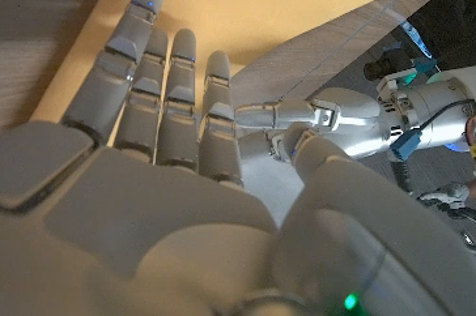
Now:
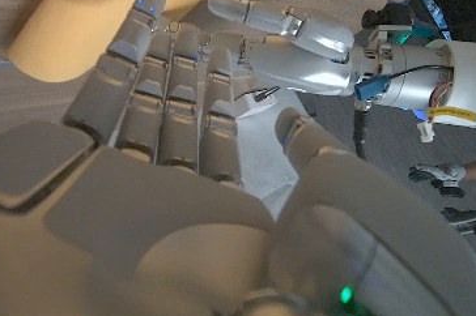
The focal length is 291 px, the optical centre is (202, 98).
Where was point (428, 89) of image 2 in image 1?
moved
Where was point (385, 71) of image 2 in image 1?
moved
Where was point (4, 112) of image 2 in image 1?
out of view
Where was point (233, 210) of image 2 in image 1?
on the gripper
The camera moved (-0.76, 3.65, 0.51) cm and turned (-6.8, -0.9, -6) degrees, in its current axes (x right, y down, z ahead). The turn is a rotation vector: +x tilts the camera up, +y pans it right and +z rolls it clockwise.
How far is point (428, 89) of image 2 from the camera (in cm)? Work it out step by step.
In image 1: it moved, so can't triangulate
Depth ~ 25.7 cm
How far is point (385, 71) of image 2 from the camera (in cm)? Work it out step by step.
In image 1: it moved, so can't triangulate
Depth ~ 26.0 cm
